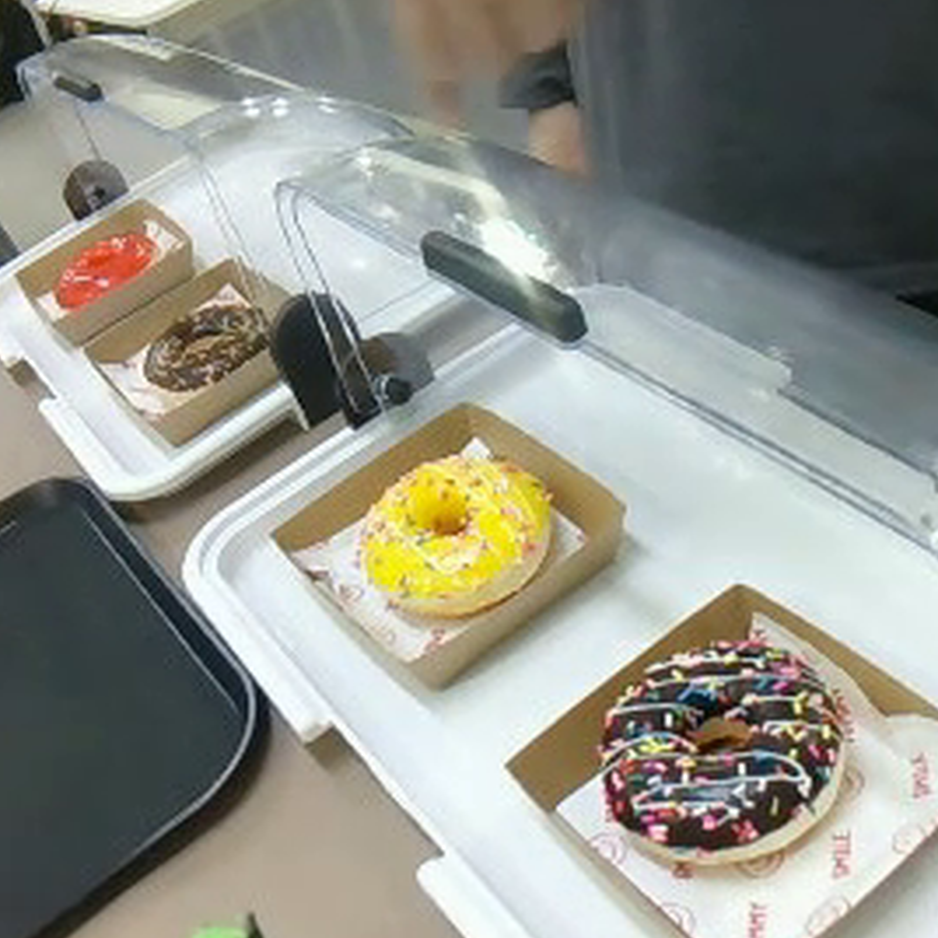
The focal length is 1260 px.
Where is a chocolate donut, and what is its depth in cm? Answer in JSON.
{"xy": [722, 747], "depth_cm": 45.6}
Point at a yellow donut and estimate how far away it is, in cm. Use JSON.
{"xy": [460, 530], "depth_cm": 60.4}
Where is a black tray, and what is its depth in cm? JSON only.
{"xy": [22, 719], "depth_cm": 63.6}
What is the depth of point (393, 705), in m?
0.558
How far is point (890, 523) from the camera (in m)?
0.317
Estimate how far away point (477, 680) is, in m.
0.559
